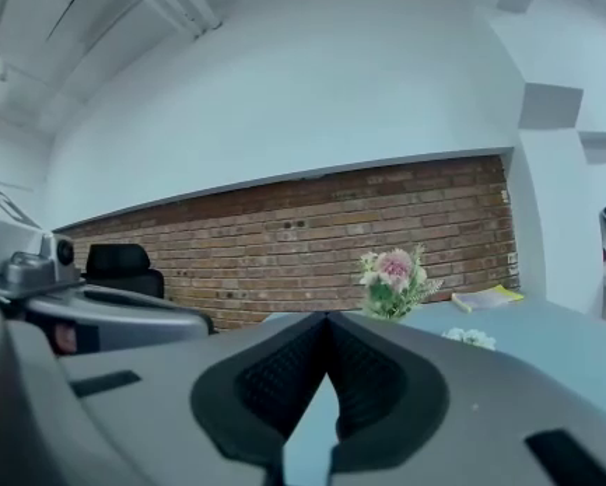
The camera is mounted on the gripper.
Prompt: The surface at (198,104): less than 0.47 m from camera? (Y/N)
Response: N.

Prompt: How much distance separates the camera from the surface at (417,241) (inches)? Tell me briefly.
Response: From the viewpoint of this photo, the surface at (417,241) is 35.1 in away.

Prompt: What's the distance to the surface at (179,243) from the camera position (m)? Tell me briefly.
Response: From the viewpoint of this photo, the surface at (179,243) is 1.322 m away.

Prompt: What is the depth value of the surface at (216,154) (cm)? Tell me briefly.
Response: From where the picture was taken, the surface at (216,154) is about 106.1 cm away.

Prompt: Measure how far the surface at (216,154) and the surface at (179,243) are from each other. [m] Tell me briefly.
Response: The distance of the surface at (216,154) from the surface at (179,243) is about 0.637 m.

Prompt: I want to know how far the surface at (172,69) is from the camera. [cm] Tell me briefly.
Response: The estimated depth of the surface at (172,69) from the camera is 124.0 cm.

